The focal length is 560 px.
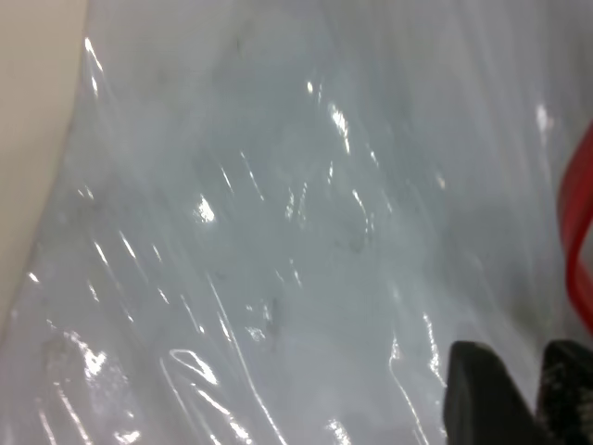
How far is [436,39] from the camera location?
21.0 cm

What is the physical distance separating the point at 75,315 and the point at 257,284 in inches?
3.29

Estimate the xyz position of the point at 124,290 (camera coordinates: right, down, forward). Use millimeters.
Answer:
(-70, 27, 239)

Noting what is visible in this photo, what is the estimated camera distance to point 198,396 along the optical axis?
22.7 cm

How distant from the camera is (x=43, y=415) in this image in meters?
0.245

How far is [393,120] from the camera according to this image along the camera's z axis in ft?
0.697

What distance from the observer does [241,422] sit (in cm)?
22.1

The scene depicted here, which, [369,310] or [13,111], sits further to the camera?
[13,111]

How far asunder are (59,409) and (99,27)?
167mm

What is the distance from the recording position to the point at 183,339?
0.754 ft

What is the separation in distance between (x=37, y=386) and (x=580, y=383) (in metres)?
0.217

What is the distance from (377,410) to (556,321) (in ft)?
0.229

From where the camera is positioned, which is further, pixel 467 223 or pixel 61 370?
pixel 61 370

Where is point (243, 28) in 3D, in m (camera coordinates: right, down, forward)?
(-0.020, -0.081, 0.231)

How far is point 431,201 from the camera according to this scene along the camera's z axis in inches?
8.16

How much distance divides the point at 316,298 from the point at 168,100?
0.341 feet

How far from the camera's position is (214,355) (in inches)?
8.90

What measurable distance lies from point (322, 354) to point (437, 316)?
0.148 feet

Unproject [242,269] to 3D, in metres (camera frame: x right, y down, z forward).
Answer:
(-0.020, 0.017, 0.225)

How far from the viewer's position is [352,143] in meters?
0.216

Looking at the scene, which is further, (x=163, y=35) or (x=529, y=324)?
(x=163, y=35)
